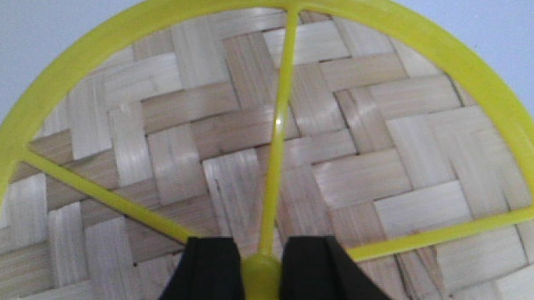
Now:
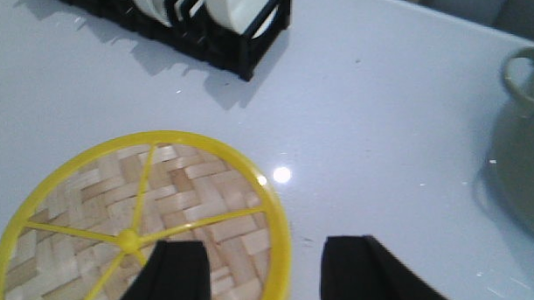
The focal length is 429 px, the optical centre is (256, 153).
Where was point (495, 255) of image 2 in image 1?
out of view
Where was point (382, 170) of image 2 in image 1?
out of view
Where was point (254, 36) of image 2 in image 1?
out of view
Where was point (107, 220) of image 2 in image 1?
[202, 195]
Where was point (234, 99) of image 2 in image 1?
out of view
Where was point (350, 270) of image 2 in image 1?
on the gripper
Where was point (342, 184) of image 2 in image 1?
out of view
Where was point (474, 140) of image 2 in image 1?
out of view
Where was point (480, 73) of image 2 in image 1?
out of view
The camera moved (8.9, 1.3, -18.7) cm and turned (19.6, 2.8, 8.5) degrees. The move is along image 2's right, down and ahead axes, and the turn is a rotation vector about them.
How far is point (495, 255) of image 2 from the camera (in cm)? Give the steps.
Same point in image 1: out of view, so can't triangulate
Estimated depth ≈ 45.0 cm
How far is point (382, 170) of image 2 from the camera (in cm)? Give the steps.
Same point in image 1: out of view, so can't triangulate
Estimated depth ≈ 50.2 cm
